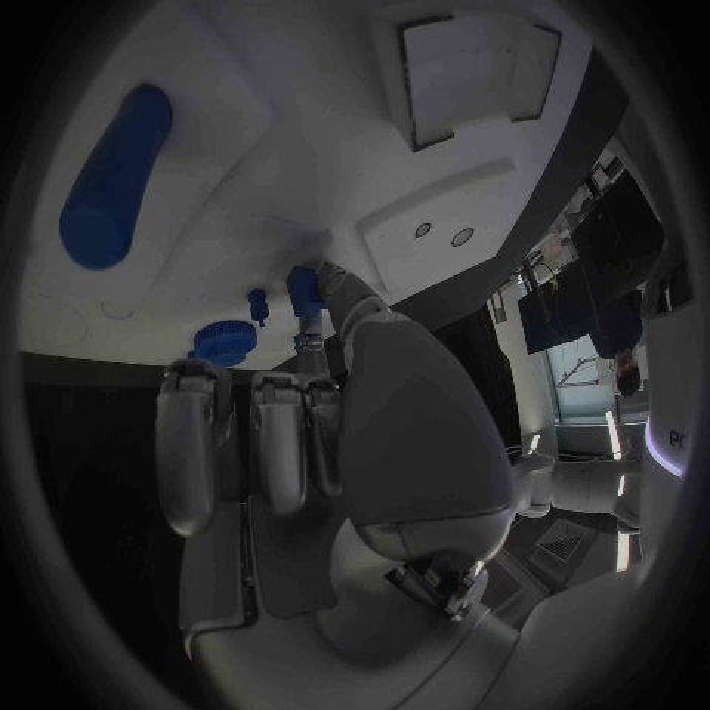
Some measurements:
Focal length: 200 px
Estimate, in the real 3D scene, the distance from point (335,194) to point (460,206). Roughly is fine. Around 9 cm.
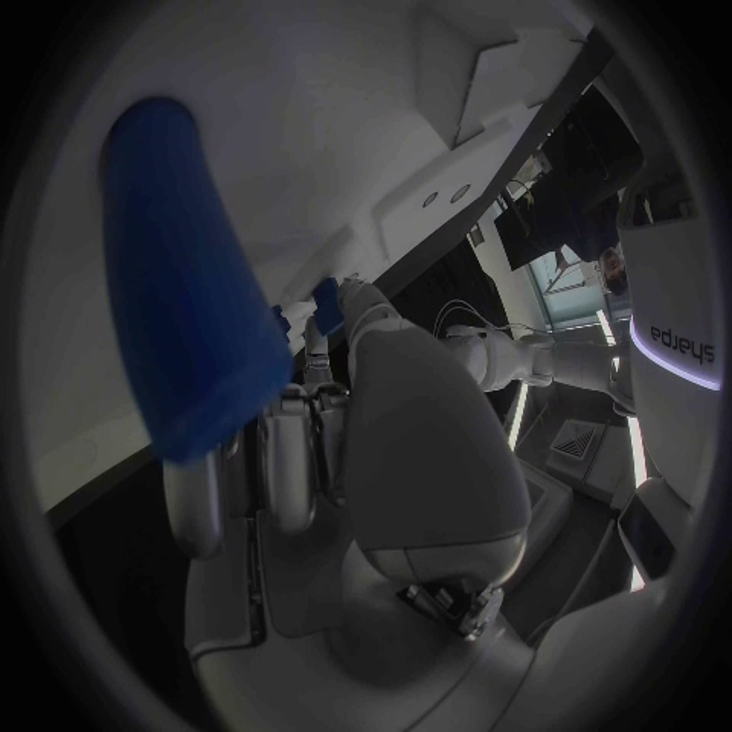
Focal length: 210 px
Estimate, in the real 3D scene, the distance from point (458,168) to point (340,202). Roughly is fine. Around 9 cm.
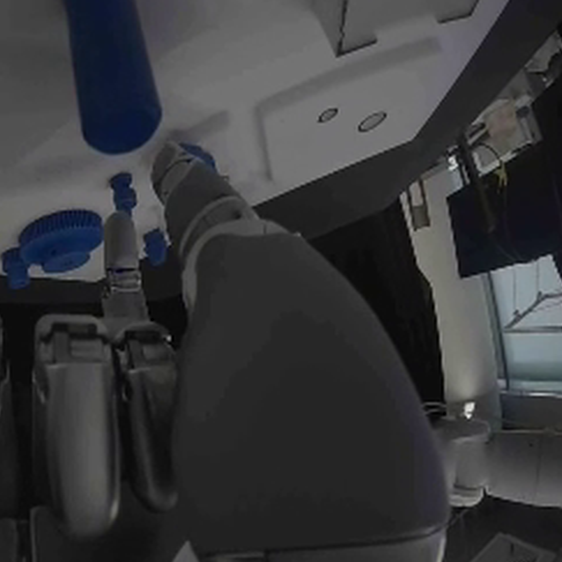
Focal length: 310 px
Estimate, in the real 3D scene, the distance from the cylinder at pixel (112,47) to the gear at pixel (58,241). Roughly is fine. Around 16 cm.
